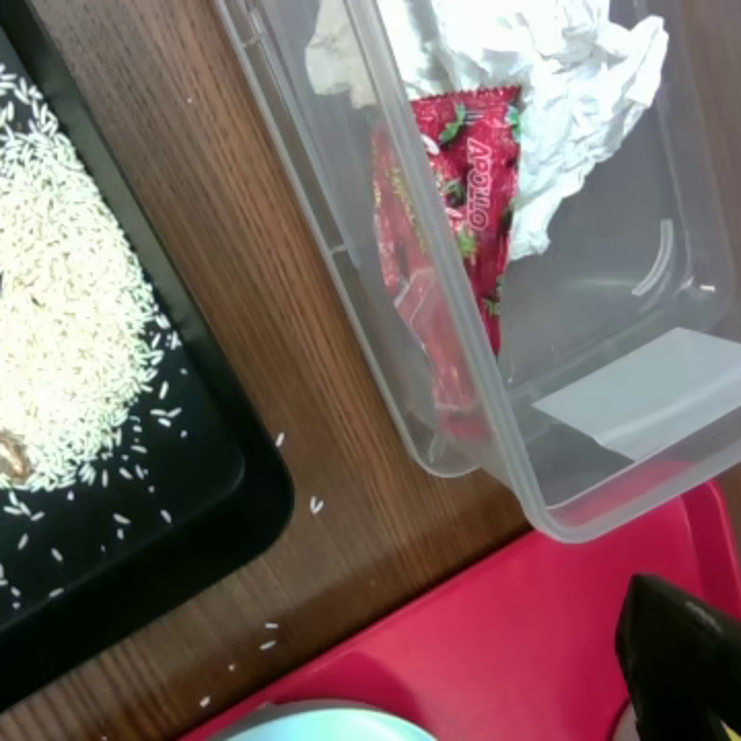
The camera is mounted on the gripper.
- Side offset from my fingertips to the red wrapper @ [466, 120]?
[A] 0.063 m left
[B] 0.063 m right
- B
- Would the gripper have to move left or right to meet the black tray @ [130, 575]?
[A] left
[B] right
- A
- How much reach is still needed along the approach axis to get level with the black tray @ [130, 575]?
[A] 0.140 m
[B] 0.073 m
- A
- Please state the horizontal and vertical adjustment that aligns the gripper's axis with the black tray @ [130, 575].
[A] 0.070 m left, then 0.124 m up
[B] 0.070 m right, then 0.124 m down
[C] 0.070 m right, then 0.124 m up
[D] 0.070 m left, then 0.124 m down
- D
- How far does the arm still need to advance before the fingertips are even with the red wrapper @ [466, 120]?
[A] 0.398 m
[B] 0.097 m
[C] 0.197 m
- C
